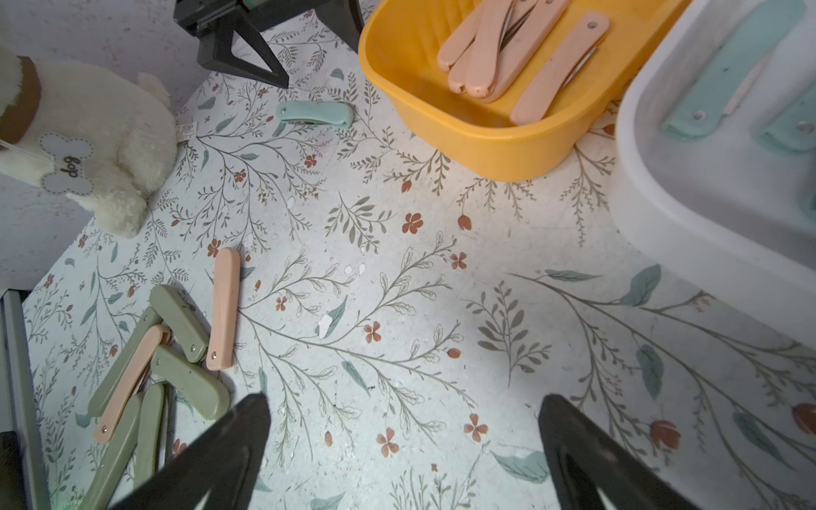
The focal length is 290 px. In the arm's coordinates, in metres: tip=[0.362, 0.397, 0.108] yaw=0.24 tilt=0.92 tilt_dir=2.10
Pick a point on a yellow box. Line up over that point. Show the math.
Yellow box: pixel (508, 153)
Going straight down, the gripper lands at: (456, 398)
Error right in the image ≈ 0.046 m
Error up in the image ≈ 0.116 m
Image right, in the arm's axes = (cos(yaw), sin(yaw)) = (cos(0.24), sin(0.24)) = (0.971, 0.238)
Image up, in the arm's axes = (-sin(yaw), cos(yaw)) = (-0.238, 0.971)
Move = error right × image right + error up × image up = 0.046 × (0.971, 0.238) + 0.116 × (-0.238, 0.971) = (0.017, 0.124) m
Target = tip + move = (0.362, 0.397) + (0.017, 0.124) = (0.379, 0.521) m
Distance to move = √(0.017² + 0.124²) = 0.125 m
Lined up already (within 0.02 m)? 0.125 ≥ 0.02, so no
